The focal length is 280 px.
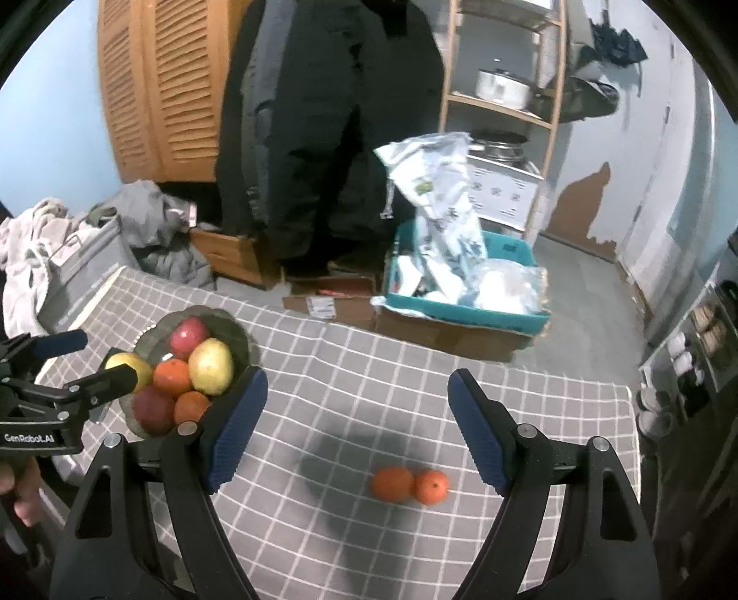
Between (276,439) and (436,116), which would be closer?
(276,439)

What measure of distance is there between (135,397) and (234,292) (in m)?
0.775

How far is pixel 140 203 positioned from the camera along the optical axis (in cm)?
68.4

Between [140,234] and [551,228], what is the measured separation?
1985mm

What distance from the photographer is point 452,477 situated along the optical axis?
0.300 m

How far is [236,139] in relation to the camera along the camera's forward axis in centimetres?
54.5

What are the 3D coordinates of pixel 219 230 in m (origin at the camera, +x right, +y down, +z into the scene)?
(-0.508, -0.251, 0.942)

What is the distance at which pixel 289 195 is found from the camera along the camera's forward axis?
1.818ft

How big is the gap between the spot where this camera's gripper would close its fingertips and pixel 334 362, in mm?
278

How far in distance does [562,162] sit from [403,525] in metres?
1.156

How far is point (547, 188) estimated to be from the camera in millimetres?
847

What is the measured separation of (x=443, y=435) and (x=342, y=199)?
551mm

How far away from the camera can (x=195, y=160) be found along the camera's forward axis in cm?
70.4

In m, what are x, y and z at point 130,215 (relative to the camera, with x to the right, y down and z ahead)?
(-0.720, -0.263, 0.662)

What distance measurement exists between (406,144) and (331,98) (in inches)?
6.84

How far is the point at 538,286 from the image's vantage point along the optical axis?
0.468 meters

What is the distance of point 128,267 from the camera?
1.765ft

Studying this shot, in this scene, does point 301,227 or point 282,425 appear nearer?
point 282,425

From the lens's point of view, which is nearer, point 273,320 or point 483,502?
point 483,502

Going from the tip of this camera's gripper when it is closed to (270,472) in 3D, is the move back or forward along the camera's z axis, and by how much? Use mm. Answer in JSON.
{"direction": "forward", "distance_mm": 153}

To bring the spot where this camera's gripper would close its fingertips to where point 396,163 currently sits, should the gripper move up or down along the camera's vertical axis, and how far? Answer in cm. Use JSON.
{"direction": "up", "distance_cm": 27.9}

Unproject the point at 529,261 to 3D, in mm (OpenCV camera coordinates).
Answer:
(430, -93, 614)

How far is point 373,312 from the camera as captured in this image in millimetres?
812

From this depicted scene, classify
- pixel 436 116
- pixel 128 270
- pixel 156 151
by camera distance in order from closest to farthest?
pixel 128 270, pixel 436 116, pixel 156 151

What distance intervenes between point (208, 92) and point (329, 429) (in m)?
0.823

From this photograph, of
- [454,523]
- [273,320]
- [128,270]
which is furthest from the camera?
[128,270]

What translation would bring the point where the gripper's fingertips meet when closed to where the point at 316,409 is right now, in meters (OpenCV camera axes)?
(-0.055, 0.108, 0.221)
